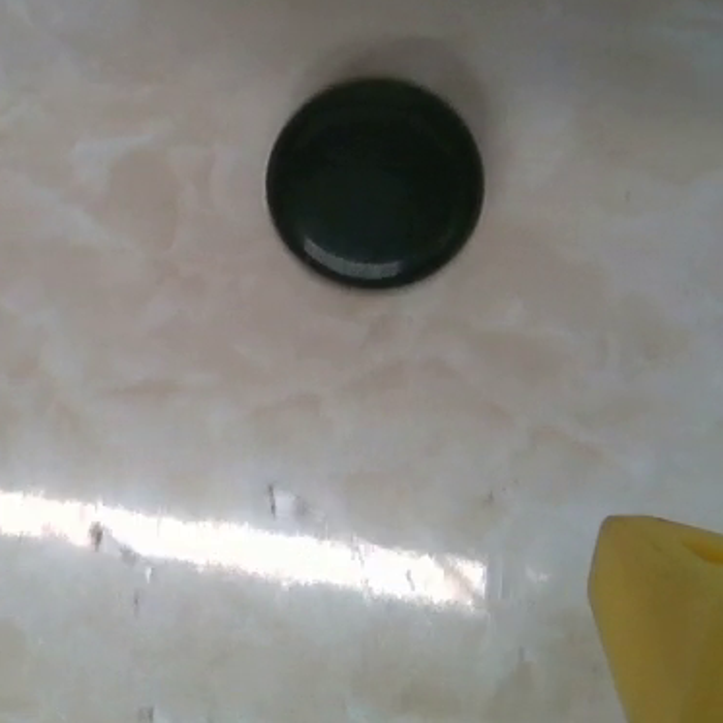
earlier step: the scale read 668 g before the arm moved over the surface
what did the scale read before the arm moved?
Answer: 668 g
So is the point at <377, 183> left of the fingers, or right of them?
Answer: Right.
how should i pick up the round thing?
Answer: gently, gripping its outer edges
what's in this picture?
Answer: a dark, glossy round object sits on a shiny marbled surface, with a yellow piece at the lower right and a bright streak of reflected light.
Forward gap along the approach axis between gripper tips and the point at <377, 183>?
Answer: 0.091 m or so.
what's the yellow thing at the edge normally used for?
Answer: it looks like a gripper finger, which is normally used for grasping and holding things.
